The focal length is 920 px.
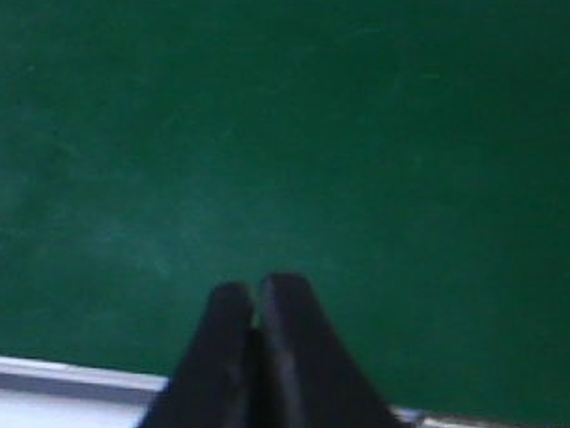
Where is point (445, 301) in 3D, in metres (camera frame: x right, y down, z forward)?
(0.044, 0.023, 0.257)

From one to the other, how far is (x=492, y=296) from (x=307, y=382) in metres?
0.177

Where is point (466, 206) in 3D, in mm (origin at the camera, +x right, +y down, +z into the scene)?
(51, -2, 265)

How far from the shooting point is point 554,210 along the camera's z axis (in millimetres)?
264

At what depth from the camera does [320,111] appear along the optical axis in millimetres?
274

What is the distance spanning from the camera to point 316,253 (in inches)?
10.30

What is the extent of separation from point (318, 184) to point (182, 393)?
0.183m

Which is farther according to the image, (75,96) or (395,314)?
(75,96)

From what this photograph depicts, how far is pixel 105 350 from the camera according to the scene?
255 mm

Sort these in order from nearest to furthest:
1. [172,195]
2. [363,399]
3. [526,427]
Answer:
[363,399] → [526,427] → [172,195]

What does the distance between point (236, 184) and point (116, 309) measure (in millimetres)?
49

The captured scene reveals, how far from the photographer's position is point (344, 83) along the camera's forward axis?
0.277m

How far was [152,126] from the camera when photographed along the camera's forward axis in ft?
0.899

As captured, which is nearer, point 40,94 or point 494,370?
point 494,370

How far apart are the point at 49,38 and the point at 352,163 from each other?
10.3 cm

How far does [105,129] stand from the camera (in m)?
0.274

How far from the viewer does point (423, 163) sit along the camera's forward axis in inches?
10.58

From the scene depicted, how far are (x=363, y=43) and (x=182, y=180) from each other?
70 mm

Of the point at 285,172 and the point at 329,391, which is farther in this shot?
the point at 285,172

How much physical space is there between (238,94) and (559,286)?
10.6cm

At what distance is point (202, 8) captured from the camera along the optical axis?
285mm

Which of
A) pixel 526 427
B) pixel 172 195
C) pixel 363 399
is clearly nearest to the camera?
pixel 363 399

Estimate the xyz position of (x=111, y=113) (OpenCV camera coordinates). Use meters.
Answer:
(-0.053, -0.030, 0.276)
